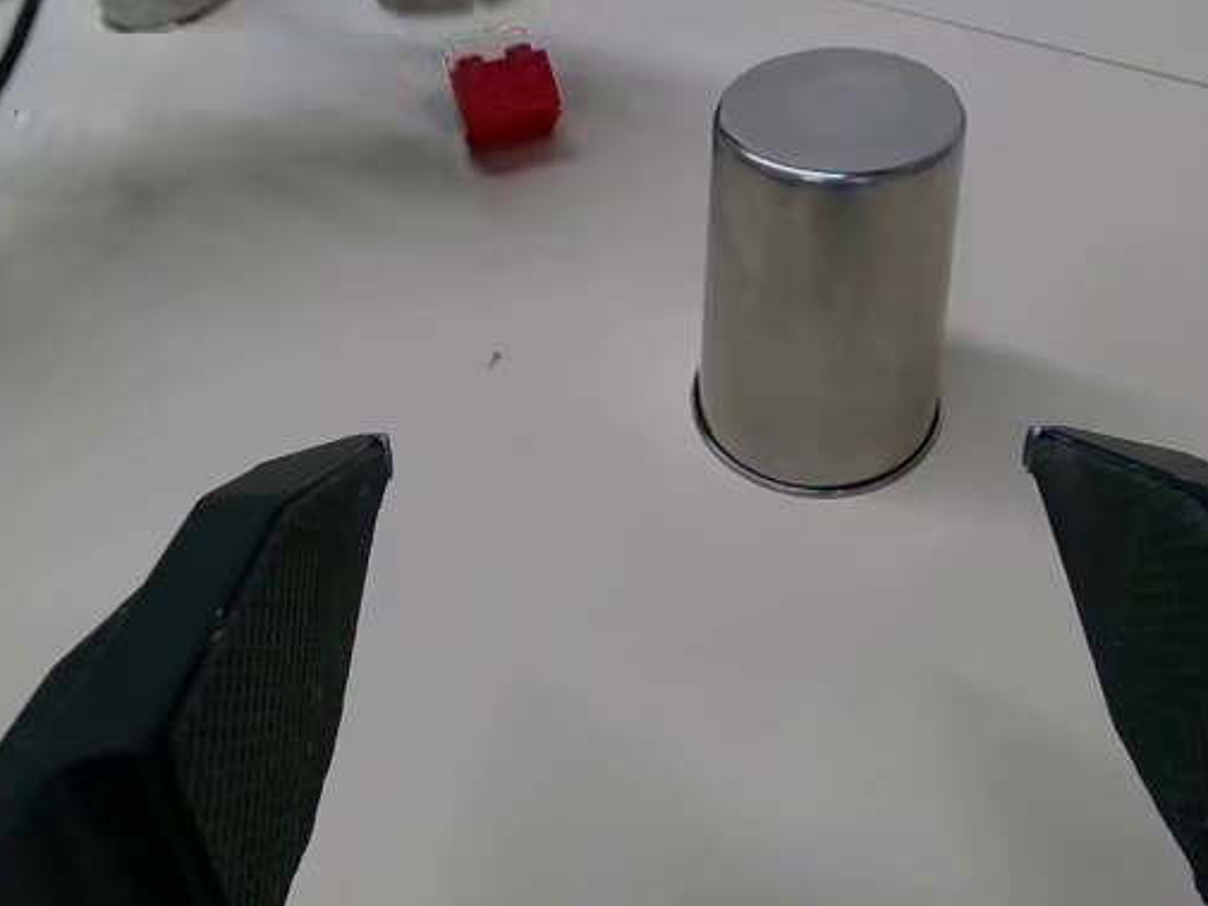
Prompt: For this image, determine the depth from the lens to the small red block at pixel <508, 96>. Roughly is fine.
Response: roughly 30 cm

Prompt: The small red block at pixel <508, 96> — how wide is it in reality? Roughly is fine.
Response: roughly 3 cm

